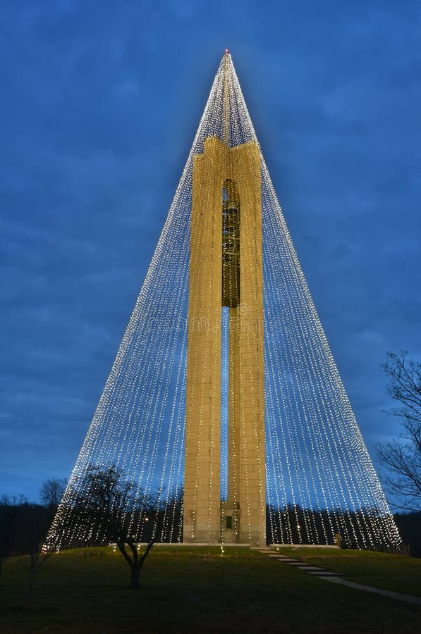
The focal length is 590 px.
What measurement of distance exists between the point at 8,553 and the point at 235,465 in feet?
64.6

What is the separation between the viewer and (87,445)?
28.2m

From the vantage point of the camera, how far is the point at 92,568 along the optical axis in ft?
71.9

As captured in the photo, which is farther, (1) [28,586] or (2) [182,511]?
(2) [182,511]

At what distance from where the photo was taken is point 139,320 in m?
31.2

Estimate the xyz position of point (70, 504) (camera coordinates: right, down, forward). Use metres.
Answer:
(-5.45, 7.34, 22.95)

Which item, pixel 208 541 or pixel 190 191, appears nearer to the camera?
pixel 208 541

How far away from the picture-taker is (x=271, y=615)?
1162cm

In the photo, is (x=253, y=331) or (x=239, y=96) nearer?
(x=239, y=96)

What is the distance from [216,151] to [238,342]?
43.5 ft

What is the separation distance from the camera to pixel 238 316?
1624 inches

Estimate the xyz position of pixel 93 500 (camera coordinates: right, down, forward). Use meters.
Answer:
(-3.83, 6.01, 19.25)

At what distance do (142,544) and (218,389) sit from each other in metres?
9.76

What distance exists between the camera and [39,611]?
11.5m

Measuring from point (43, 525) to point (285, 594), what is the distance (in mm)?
29274

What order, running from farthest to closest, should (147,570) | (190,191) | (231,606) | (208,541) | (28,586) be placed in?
(190,191)
(208,541)
(147,570)
(28,586)
(231,606)

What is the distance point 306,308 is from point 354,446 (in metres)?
7.66

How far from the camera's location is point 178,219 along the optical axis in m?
37.8

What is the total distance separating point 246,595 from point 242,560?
1150cm

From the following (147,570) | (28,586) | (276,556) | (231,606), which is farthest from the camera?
(276,556)

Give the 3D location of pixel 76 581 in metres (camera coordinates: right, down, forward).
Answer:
(-3.92, 7.75, 17.20)

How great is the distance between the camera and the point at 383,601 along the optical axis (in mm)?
13648

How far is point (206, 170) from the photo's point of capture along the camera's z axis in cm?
4034
